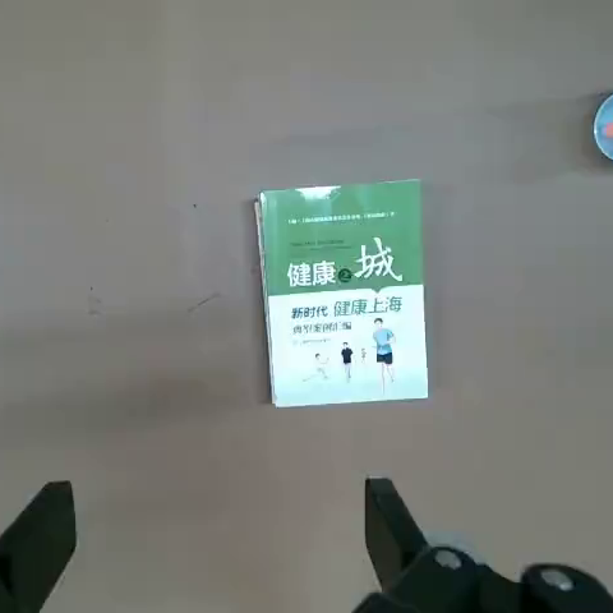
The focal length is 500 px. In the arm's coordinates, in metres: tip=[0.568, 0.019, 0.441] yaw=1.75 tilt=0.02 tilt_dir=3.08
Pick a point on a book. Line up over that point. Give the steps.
Book: at (341, 245)
Where the gripper would land: (243, 318)
Offset right in the picture ≈ 0.109 m
Offset up in the picture ≈ 0.083 m
Picture right, in the arm's axes = (cos(yaw), sin(yaw)) = (cos(1.75), sin(1.75)) = (-0.178, 0.984)
Picture up, in the arm's axes = (-sin(yaw), cos(yaw)) = (-0.984, -0.178)
Move = offset right * picture right + offset up * picture up = 0.109 * (-0.178, 0.984) + 0.083 * (-0.984, -0.178) = (-0.101, 0.092) m
Target = tip + move = (0.568, 0.019) + (-0.101, 0.092) = (0.467, 0.111) m
Length of the move = sqrt((-0.101)^2 + 0.092^2) = 0.137 m
Lined up to begin with (within 0.02 m)? 0.137 >= 0.02, so no
